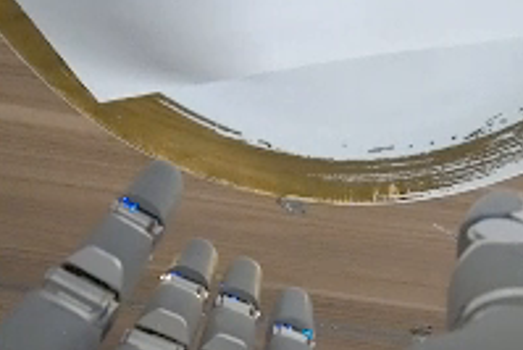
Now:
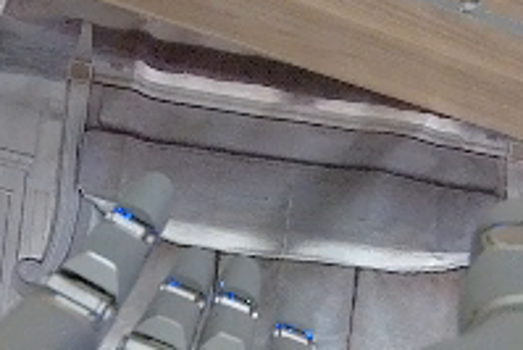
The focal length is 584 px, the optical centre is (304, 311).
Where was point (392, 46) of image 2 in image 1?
out of view
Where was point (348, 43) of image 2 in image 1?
out of view
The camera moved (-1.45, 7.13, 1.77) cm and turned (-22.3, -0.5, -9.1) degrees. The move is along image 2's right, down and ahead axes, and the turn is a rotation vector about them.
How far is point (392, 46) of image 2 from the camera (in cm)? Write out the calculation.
Same point in image 1: out of view, so can't triangulate
Estimated depth ≈ 62.8 cm
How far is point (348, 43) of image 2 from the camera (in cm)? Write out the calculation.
Same point in image 1: out of view, so can't triangulate
Estimated depth ≈ 65.0 cm
